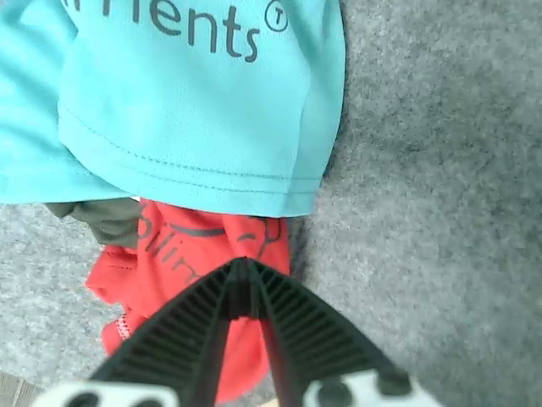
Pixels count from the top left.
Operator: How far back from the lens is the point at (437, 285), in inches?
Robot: 9.1
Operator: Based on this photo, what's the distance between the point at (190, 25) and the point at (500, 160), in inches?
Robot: 7.1
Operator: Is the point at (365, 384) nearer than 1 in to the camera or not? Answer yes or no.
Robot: no
